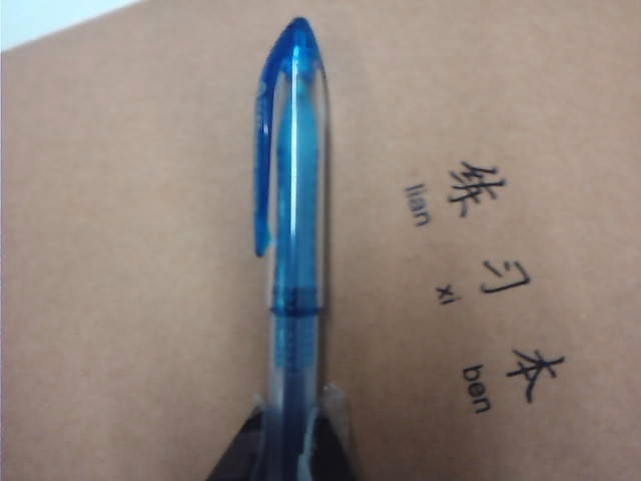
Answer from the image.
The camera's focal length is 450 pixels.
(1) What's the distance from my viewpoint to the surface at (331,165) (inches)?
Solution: Close to 4.4 inches.
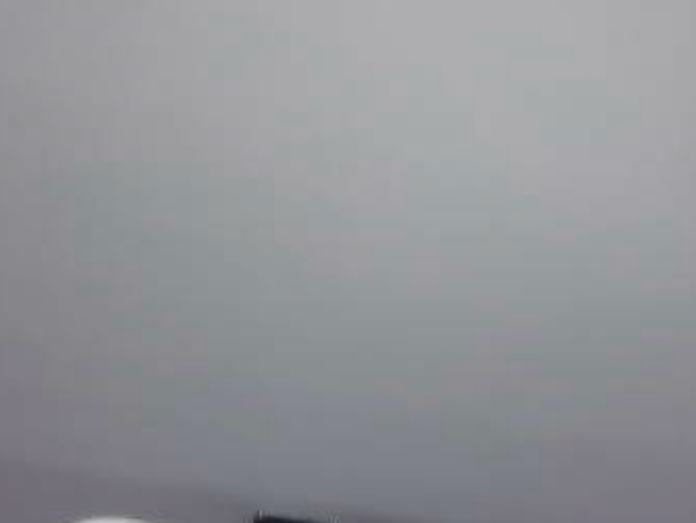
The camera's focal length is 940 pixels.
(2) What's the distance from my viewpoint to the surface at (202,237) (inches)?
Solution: Close to 32.8 inches.
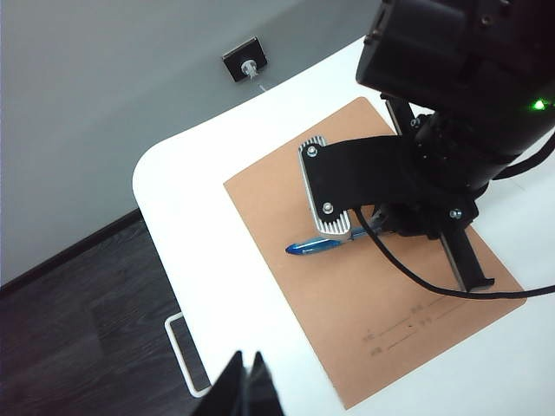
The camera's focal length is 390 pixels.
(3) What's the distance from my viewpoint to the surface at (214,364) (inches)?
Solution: Close to 14.8 inches.
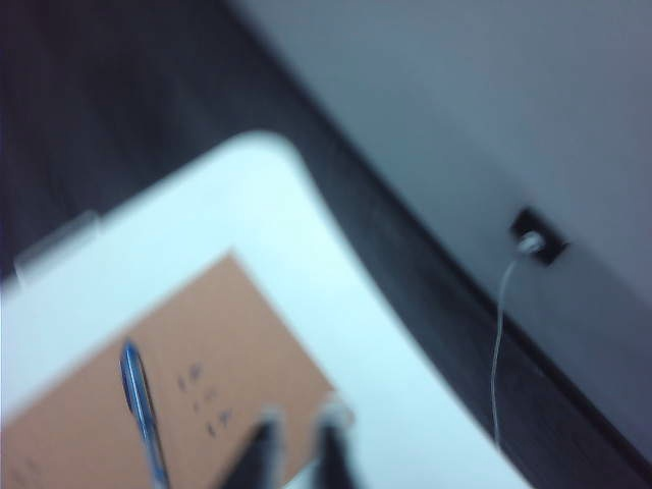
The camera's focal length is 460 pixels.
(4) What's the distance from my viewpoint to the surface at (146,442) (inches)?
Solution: Close to 14.1 inches.
